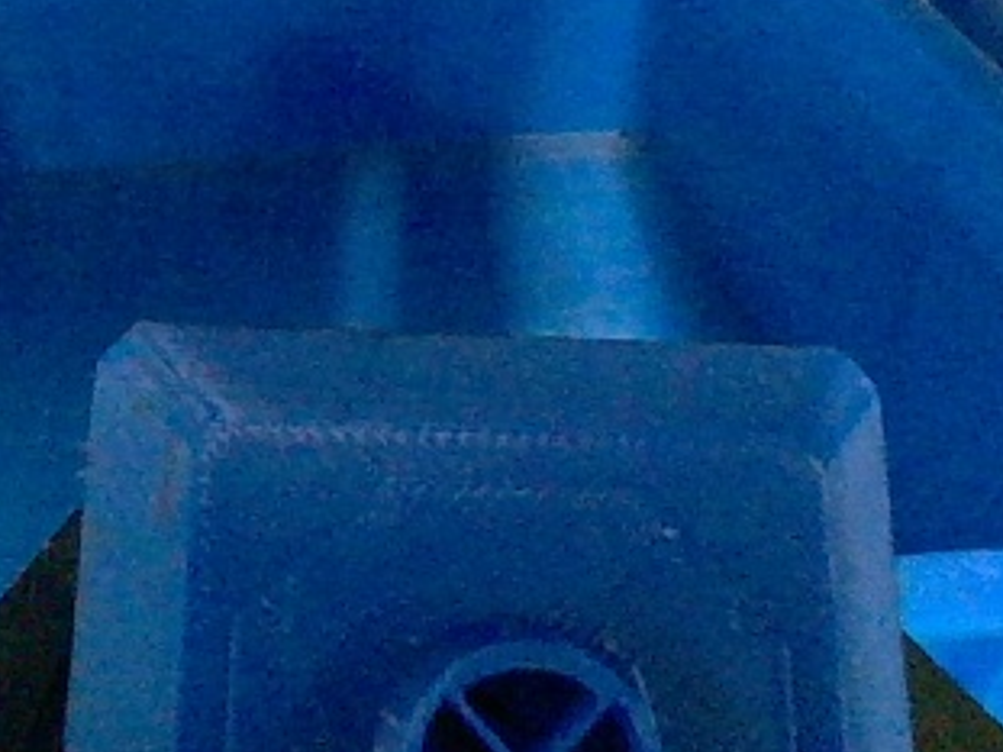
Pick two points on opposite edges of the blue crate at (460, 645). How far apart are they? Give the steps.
Actual size ≈ 4.2 cm
Edges: (75, 645), (898, 645)
Size in pixels = 898 − 75 = 823 px
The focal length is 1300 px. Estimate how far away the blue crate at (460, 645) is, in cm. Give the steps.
Distance from the camera = focal length × actual size / size in pixels = 1300 × 4.2 / 823 = 6.6 cm
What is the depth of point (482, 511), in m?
0.06
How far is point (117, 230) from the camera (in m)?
0.56
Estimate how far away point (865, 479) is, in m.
0.07
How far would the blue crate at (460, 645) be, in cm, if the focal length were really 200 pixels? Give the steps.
Distance from the camera = focal length × actual size / size in pixels = 200 × 4.2 / 823 = 1.0 cm
